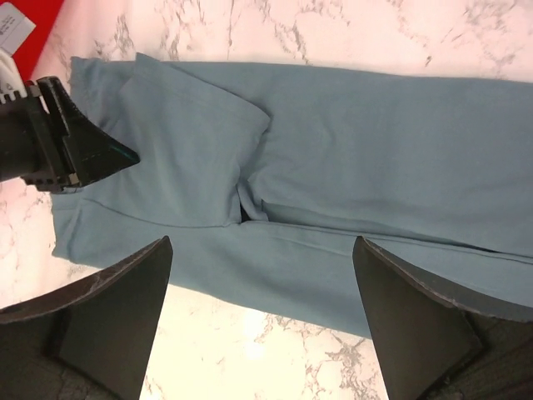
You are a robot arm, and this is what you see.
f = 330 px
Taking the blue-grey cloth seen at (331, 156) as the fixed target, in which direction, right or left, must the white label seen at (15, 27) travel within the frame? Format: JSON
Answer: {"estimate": "right"}
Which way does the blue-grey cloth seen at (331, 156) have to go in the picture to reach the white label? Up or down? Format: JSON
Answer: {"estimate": "up"}
